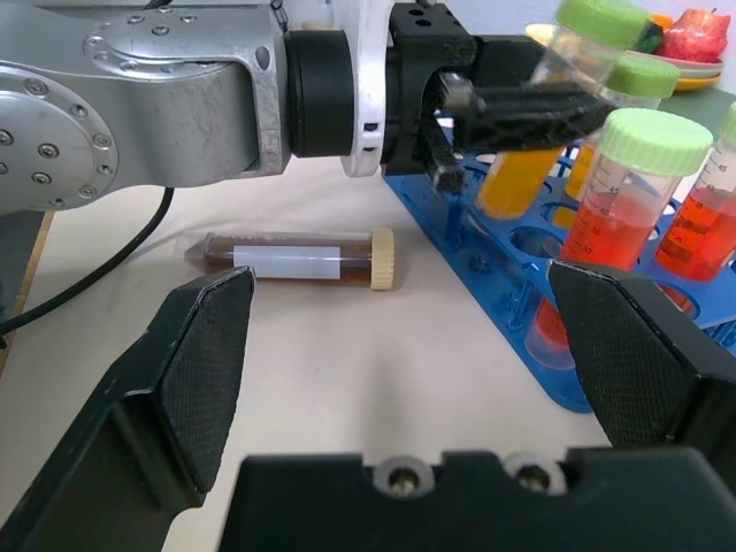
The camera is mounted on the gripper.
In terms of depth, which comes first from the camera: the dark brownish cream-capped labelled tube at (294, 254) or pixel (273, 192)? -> dark brownish cream-capped labelled tube at (294, 254)
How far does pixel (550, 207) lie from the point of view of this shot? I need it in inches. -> 10.1
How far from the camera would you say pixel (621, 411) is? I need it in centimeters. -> 7.5
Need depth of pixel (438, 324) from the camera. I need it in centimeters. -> 23.5
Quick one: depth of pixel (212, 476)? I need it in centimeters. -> 7.3
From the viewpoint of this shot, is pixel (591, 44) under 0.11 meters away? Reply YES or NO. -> NO.
